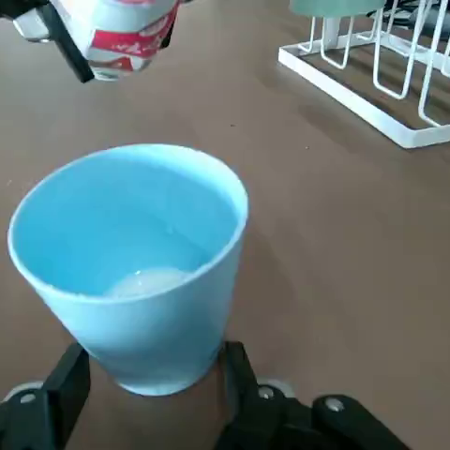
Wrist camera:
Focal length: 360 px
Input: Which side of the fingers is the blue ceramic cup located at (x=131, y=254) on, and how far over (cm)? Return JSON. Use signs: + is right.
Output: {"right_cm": -1.3}
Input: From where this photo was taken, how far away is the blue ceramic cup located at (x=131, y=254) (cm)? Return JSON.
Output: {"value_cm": 16.6}
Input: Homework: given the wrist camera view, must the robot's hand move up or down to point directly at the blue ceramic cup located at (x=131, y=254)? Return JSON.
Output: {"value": "up"}
